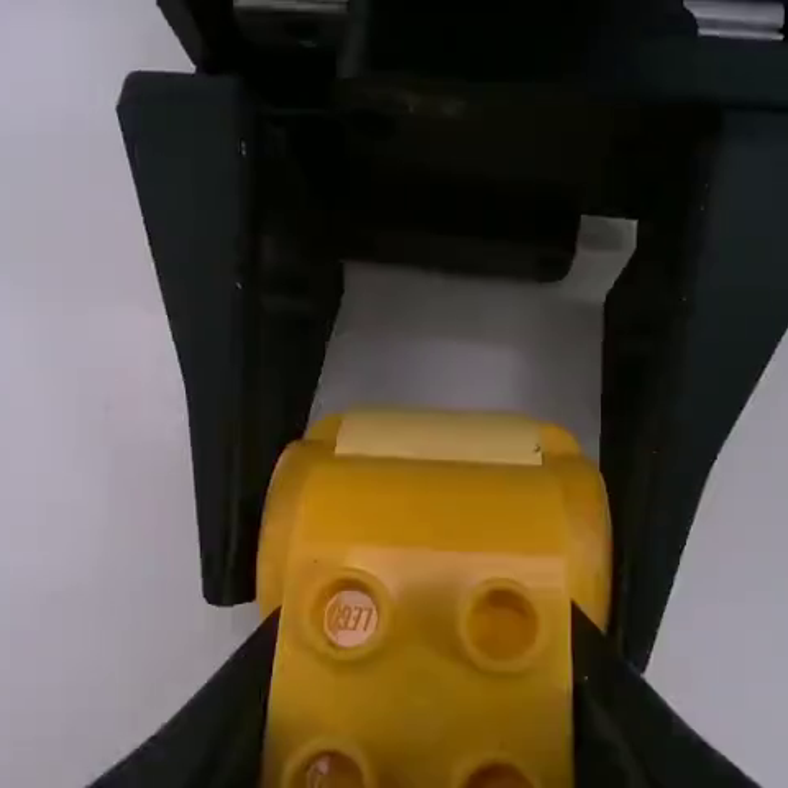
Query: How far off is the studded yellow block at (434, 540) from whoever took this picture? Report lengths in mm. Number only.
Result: 75
